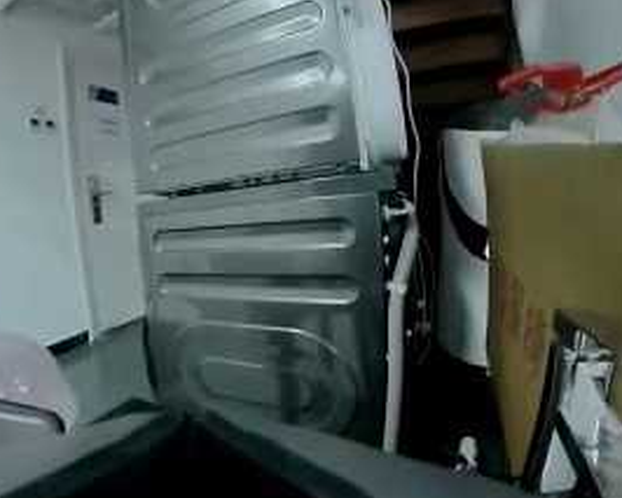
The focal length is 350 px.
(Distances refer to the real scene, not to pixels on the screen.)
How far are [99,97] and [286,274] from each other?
7.566 ft

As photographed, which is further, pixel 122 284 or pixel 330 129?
pixel 122 284

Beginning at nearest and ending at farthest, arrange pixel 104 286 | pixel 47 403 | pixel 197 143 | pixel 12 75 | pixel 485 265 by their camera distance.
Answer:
pixel 47 403 → pixel 197 143 → pixel 485 265 → pixel 12 75 → pixel 104 286

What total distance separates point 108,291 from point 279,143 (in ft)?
6.894

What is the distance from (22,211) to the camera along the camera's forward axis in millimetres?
1531

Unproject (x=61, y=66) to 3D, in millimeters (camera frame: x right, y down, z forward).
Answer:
(-1547, -1225, 1740)

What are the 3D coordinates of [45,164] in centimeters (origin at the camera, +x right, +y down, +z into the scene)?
(-155.2, -51.4, 167.0)

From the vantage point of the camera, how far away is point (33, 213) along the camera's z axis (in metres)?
1.603

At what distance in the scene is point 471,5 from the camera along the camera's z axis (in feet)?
5.126

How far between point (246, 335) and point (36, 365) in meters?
0.522

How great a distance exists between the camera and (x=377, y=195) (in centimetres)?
55.9

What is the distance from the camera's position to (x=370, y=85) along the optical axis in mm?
565

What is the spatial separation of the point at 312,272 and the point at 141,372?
1498 mm

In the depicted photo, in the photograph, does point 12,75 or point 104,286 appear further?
point 104,286

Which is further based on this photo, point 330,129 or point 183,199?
point 183,199

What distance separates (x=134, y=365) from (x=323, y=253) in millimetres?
1625

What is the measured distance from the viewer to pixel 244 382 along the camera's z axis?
677 millimetres

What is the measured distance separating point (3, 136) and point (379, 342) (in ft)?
6.887

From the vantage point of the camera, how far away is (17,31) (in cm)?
141.7

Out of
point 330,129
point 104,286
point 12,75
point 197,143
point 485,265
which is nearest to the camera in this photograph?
point 330,129

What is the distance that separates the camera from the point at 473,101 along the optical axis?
2.050 m

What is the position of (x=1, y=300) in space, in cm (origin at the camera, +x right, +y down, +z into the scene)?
(-162.5, 30.8, 140.5)

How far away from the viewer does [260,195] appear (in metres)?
0.607
